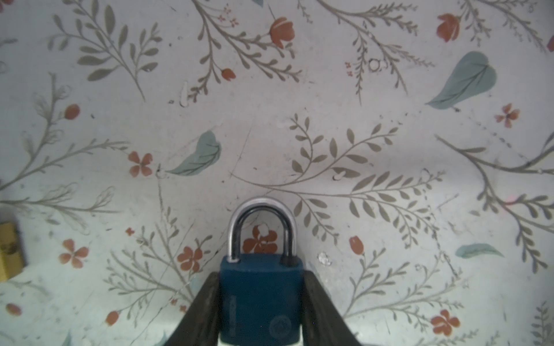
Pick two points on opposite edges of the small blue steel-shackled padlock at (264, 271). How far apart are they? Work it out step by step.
Actual size: about 3.5 cm
Opposite edges: (220, 271), (303, 271)
Size in the image = 303 - 220 = 83 px
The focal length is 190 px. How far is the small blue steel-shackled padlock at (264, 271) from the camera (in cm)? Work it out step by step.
Distance from the camera = focal length * actual size / size in the image = 190 * 3.5 / 83 = 8.0 cm
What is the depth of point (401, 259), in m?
0.098
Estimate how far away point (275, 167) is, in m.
0.094
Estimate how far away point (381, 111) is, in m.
0.093
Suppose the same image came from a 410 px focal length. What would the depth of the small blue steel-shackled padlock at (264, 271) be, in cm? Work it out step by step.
Distance from the camera = focal length * actual size / size in the image = 410 * 3.5 / 83 = 17.3 cm
